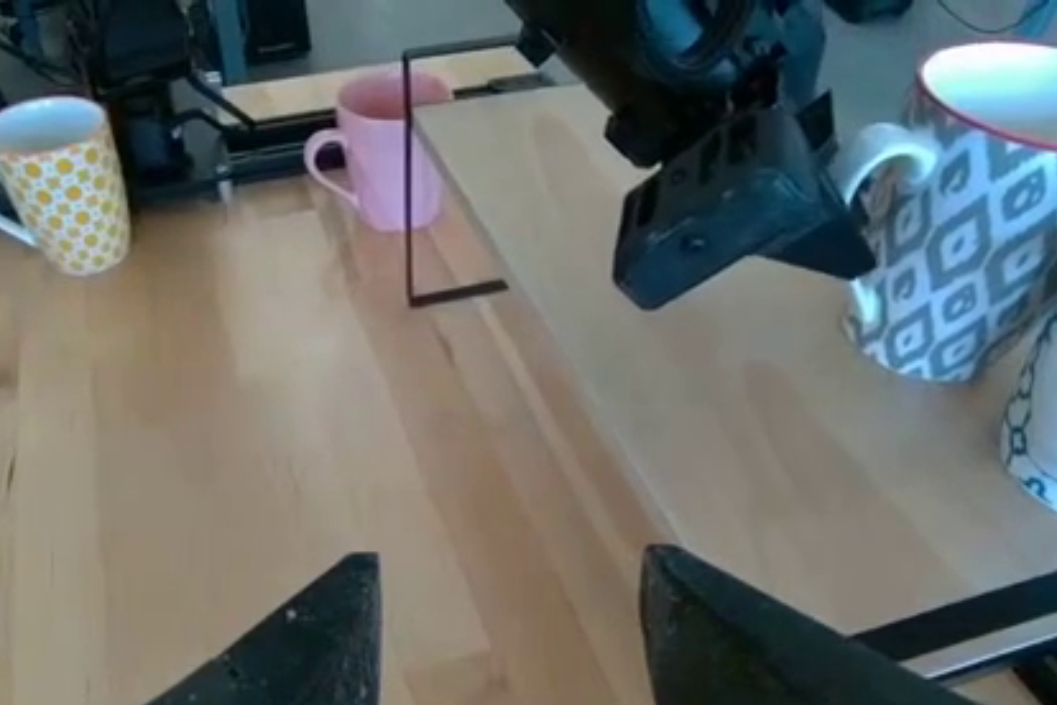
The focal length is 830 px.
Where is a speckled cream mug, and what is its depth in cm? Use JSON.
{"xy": [49, 154], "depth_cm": 56.4}
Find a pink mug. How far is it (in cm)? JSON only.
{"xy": [366, 131], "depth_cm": 60.5}
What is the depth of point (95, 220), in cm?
61.5
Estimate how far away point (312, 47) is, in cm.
272.2
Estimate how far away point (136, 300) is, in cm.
61.8
